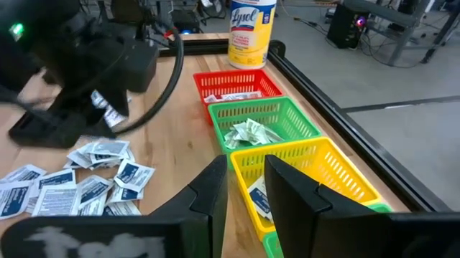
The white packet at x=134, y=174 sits 27.3 cm from the gripper's fingertips.
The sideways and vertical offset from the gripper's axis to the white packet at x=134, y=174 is 14.7 cm to the left and 12.5 cm down.
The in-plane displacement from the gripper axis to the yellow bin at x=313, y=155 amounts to 11.8 cm to the right and 10.9 cm down.
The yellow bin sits 35.6 cm from the camera.
